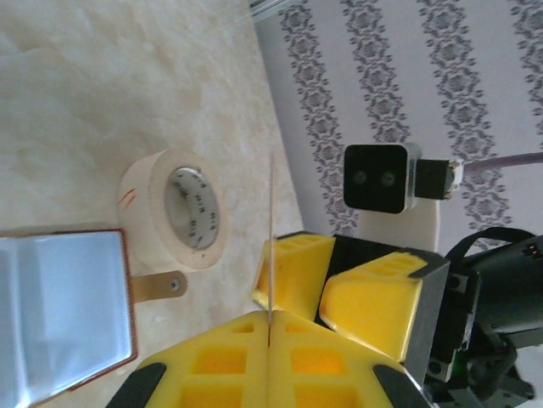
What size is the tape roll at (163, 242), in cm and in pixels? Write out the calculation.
Physical span ≈ 10.4 cm
Edges: (156, 153), (186, 271)
Apparent span = √((186 − 156)² + (271 − 153)²) = 122 px
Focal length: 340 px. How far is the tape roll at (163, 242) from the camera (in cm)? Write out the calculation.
Distance = focal length × physical span ÷ apparent span = 340 × 10.4 ÷ 122 = 29.0 cm
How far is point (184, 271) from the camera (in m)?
0.297
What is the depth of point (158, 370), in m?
0.061
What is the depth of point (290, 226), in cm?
62.8
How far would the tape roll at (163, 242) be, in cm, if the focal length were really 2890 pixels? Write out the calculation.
Distance = focal length × physical span ÷ apparent span = 2890 × 10.4 ÷ 122 = 246.4 cm
